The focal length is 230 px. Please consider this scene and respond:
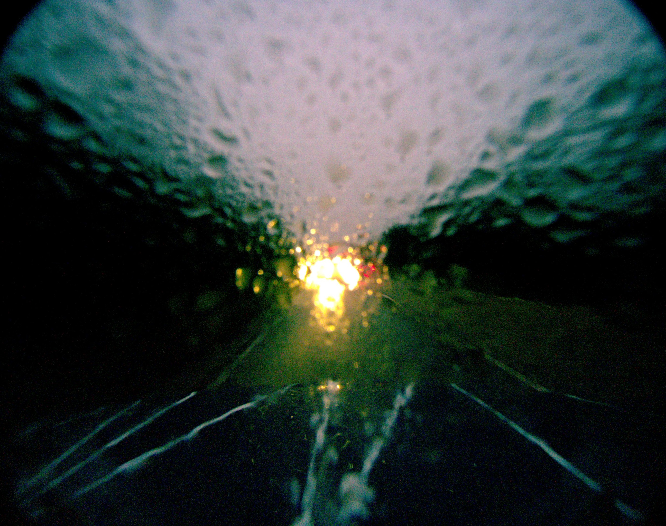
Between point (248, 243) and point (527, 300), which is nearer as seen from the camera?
point (527, 300)

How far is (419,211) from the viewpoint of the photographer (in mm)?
34222

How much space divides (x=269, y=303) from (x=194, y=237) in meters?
10.5

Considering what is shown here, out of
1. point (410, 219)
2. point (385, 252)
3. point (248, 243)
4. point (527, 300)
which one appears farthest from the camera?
point (385, 252)

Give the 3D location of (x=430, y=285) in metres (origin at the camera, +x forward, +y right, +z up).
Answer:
(14.35, 5.92, -1.23)

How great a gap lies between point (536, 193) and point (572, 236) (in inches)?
230

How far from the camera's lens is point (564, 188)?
15.2 metres

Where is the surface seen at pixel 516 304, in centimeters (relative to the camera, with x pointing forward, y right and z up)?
(791, 616, -130)

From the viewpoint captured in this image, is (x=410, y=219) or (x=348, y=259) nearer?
(x=410, y=219)

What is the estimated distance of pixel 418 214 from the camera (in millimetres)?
33876

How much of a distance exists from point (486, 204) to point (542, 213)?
5.05 metres

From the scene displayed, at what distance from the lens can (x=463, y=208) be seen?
20.6 m

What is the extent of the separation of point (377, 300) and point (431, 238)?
68.7 ft

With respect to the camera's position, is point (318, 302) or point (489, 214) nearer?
point (318, 302)

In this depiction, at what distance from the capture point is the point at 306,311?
8.07 m

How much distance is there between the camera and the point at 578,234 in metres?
12.5

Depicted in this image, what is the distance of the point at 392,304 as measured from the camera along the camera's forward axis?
29.5ft

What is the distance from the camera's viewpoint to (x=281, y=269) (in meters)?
32.5

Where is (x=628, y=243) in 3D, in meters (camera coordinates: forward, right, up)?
(9.30, 11.69, 0.88)

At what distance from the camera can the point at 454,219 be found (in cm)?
2204

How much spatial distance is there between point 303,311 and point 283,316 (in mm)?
862

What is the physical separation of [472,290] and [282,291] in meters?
10.3

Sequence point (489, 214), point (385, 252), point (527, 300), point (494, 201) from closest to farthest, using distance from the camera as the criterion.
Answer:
1. point (527, 300)
2. point (489, 214)
3. point (494, 201)
4. point (385, 252)
